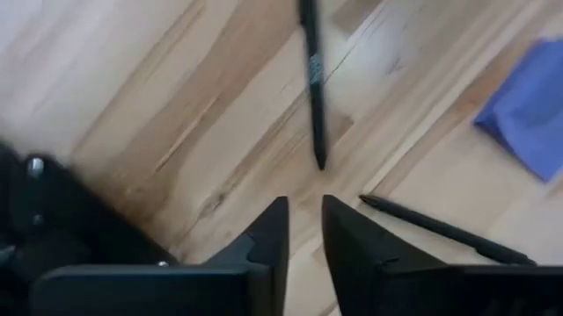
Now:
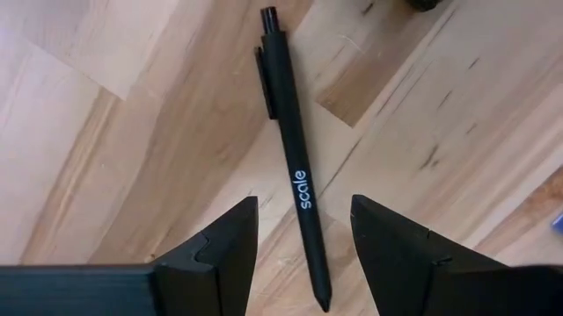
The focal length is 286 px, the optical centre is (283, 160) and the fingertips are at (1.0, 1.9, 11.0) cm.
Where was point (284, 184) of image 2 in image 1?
[301, 73]
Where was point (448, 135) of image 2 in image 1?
[406, 51]
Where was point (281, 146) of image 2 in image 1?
[304, 45]
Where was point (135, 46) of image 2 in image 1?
out of view
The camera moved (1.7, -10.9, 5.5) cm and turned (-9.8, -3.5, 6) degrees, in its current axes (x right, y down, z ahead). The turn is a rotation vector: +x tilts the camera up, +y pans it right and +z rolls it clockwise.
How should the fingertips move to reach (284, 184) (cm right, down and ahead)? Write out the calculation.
In image 1: (301, 73)
Lens distortion: small
Without the rotation = (301, 73) rotated by (9.8, 3.5, -6) degrees = (308, 13)
Disparity in y = 13 - 184 = -171 px
Pixels from centre = 13 - 160 = -147 px
Depth = (focal length * move down - pixels from centre * move ahead) / disparity = (286 * (-10.9) - (-147) * 5.5) / (-171) = (-3117.4 - (-808.5)) / (-171) = -2308.9 / (-171) = 13.5 cm
Right of the camera = (x - centre x) * depth / focal length = (284 - 283) * 13.5 / 286 = 0.0 cm
Down from the camera = (y - centre y) * depth / focal length = (184 - 160) * 13.5 / 286 = 1.1 cm
Offset = (right, down, depth) - fingertips = (0.0, 1.1, 13.5) - (1.0, 1.9, 11.0) = (-1.0, -0.8, 2.5) cm
Would the fingertips close on that exact spot? no
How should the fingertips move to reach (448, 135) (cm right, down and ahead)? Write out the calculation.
In image 1: (406, 51)
Lens distortion: small
Without the rotation = (406, 51) rotated by (9.8, 3.5, -6) degrees = (423, -29)
Disparity in y = -29 - 135 = -164 px
Pixels from centre = -29 - 160 = -189 px
Depth = (focal length * move down - pixels from centre * move ahead) / disparity = (286 * (-10.9) - (-189) * 5.5) / (-164) = (-3117.4 - (-1039.5)) / (-164) = -2077.9 / (-164) = 12.7 cm
Right of the camera = (x - centre x) * depth / focal length = (448 - 283) * 12.7 / 286 = 7.3 cm
Down from the camera = (y - centre y) * depth / focal length = (135 - 160) * 12.7 / 286 = -1.1 cm
Offset = (right, down, depth) - fingertips = (7.3, -1.1, 12.7) - (1.0, 1.9, 11.0) = (6.3, -3.0, 1.7) cm
Would the fingertips close on that exact spot? no
